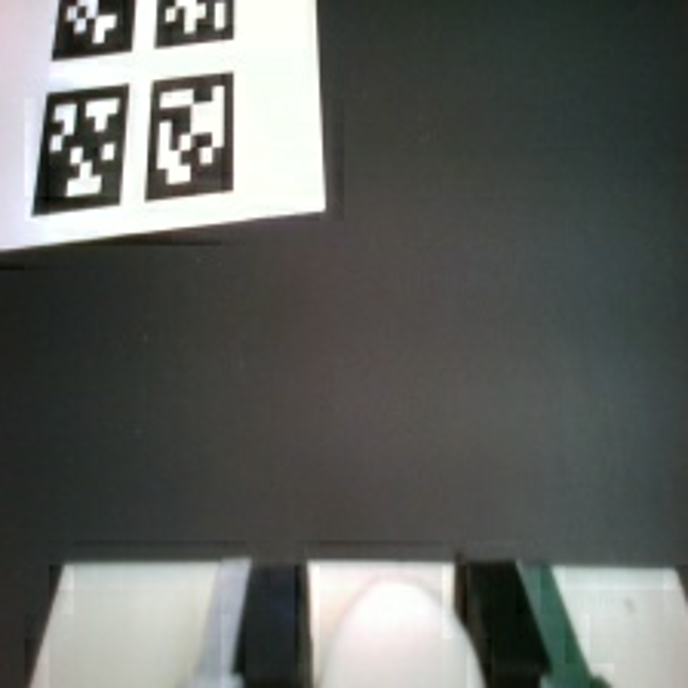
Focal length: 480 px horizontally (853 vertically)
Give me the range from the camera to the surface at (363, 428). Tell me briefly. Close to 0.24 m.
What's the camera depth reading for the surface at (348, 277)? Tell me briefly. Around 0.26 m.
Say which is nearer to the lens: the surface at (388, 139) or the surface at (539, 520). Tell me briefly. Closer: the surface at (539, 520)
At what distance from the camera does the surface at (250, 308) appear? Tell me briefly. 0.25 m from the camera.
Where along the depth axis is the surface at (29, 293), counting from the camera? Tell me briefly. Looks like 0.25 m.
